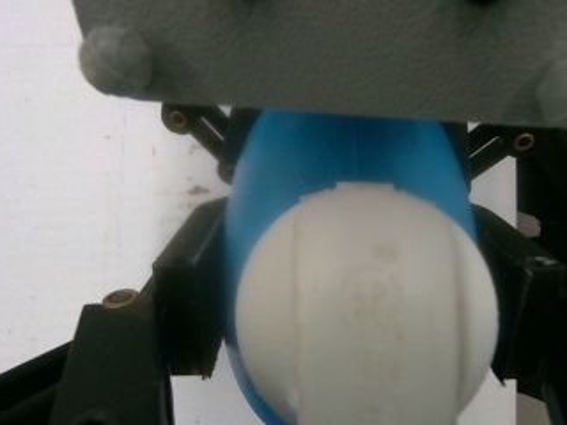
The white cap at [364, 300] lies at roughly 54 millimeters from the camera.
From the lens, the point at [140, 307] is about 70 millimeters away.
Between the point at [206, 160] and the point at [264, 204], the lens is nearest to the point at [264, 204].
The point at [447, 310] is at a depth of 54 millimeters.
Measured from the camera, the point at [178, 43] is 63 millimeters away.
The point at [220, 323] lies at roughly 85 millimeters from the camera.
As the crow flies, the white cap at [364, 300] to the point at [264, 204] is 31 millimeters.
